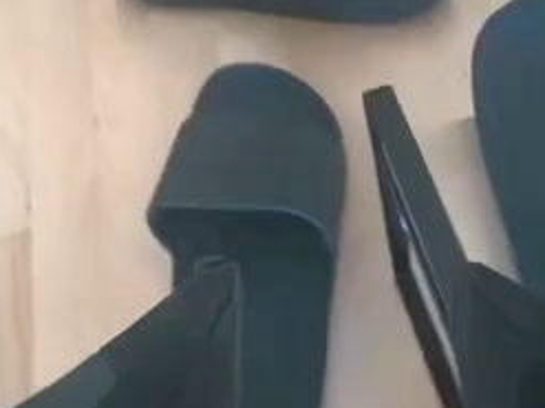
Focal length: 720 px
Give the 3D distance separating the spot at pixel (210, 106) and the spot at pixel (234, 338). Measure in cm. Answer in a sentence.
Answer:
In the real scene, the spot at pixel (210, 106) and the spot at pixel (234, 338) are separated by 35.5 centimetres, point to point.
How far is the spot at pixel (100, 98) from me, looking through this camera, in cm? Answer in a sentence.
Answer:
Relative to the camera, the spot at pixel (100, 98) sits at a depth of 51.8 centimetres.
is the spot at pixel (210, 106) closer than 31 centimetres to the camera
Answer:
No
